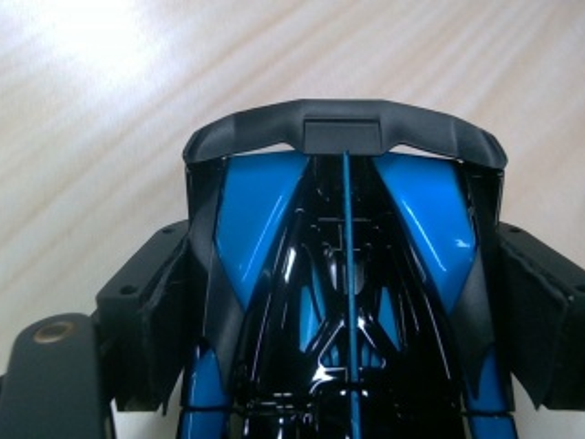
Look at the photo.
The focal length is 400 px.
Query: So how far away from us is the spot at pixel column 278, row 121 in this picture? Tell me briefly.
Result: About 3.2 inches.
Query: Find the distance between the spot at pixel column 117, row 105 and the spot at pixel column 278, row 121. Tell me briefly.
Result: It comes to 3.1 inches.
Query: Tell me if the spot at pixel column 117, row 105 is farther away than the spot at pixel column 346, row 114. Reply YES or NO.
Result: YES
Query: Estimate the real-world distance between the spot at pixel column 348, row 306 and the spot at pixel column 346, row 114. Tell me briefly.
Result: Looks like 1.5 inches.
